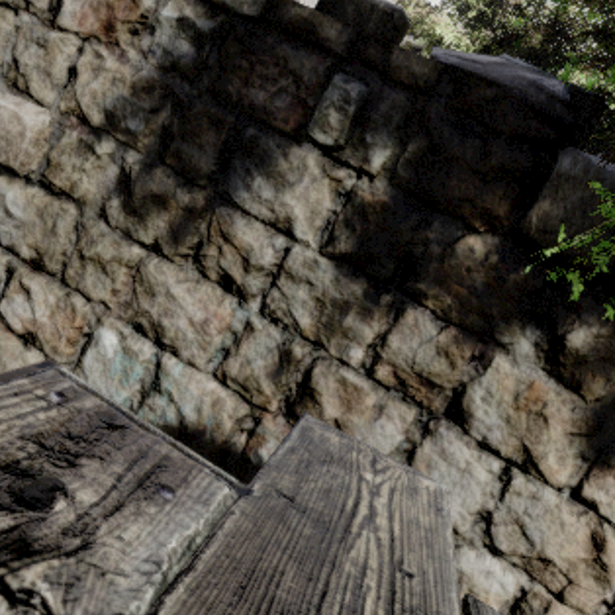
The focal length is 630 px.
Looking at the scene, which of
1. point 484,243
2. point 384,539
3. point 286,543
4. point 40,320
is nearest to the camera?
point 286,543

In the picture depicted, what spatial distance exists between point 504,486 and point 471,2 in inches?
691

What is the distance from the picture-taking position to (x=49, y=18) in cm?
310

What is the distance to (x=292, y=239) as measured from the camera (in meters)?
2.95

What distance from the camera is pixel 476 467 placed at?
2.90 metres

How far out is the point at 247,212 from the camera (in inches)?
118

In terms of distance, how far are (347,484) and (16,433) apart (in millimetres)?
803

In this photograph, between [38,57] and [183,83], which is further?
[38,57]

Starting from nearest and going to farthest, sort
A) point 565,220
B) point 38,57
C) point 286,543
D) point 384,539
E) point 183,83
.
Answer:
point 286,543
point 384,539
point 565,220
point 183,83
point 38,57

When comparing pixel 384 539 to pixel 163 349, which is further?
pixel 163 349

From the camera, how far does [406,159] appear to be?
271cm

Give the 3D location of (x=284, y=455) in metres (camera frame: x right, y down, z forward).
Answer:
(-0.05, 0.34, 1.56)

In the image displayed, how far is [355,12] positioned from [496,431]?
2.13 m

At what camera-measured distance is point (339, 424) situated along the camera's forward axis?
3.05m

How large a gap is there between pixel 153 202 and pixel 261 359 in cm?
95

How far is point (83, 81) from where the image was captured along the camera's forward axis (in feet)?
10.2

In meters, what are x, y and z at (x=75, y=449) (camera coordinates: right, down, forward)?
(-0.39, 0.23, 1.10)

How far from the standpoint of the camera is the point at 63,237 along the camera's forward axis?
10.8 ft

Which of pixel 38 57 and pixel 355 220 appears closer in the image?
pixel 355 220

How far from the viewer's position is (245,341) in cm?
311

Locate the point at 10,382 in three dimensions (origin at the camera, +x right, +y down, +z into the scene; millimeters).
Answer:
(-551, 133, 1178)

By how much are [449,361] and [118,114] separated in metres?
2.02

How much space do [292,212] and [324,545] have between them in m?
1.91
